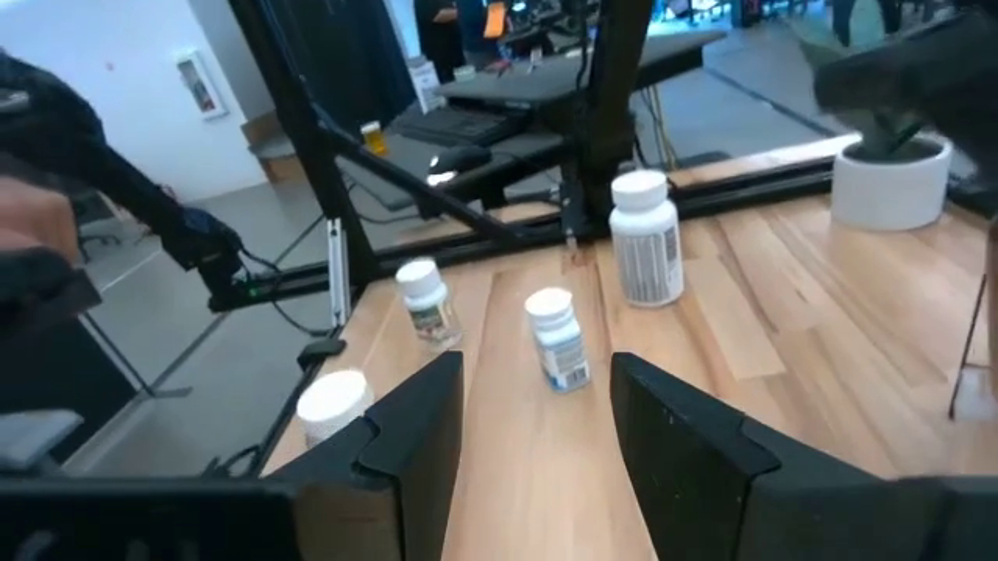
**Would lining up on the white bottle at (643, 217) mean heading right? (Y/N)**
Y

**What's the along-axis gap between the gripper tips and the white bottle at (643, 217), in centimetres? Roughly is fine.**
37 centimeters

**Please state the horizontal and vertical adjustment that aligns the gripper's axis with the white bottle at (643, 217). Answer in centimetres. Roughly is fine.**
13 centimeters right / 5 centimeters down

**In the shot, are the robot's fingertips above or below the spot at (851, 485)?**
above

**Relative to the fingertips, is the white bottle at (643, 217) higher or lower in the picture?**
higher

